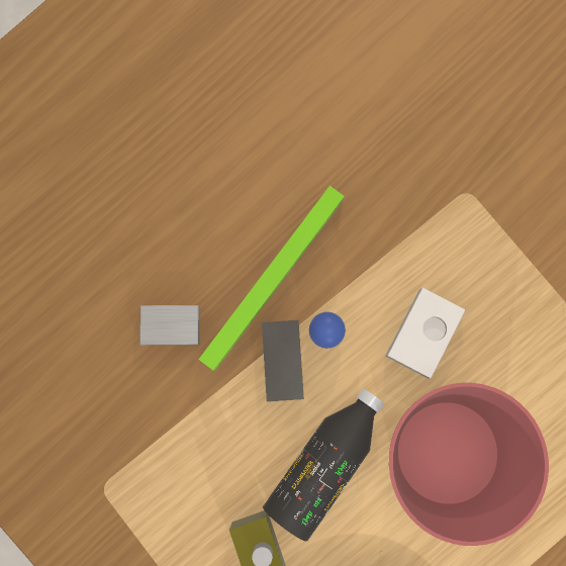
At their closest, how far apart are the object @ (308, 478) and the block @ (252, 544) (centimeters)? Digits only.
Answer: 0.4
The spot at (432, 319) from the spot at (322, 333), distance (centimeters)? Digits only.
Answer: 13.4
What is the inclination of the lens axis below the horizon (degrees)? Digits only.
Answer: 83
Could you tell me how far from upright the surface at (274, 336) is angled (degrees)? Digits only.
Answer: 90
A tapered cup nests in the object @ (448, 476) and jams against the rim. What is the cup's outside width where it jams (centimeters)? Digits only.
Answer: 15.8
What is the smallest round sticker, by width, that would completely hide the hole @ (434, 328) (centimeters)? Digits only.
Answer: 2.8
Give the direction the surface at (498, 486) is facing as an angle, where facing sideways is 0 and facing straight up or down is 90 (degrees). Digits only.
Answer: 13
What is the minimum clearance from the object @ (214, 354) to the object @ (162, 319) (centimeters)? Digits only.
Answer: 1.2
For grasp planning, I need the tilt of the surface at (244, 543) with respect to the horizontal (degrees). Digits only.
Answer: 0
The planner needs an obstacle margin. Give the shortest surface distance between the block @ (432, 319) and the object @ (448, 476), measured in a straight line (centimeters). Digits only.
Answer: 2.1
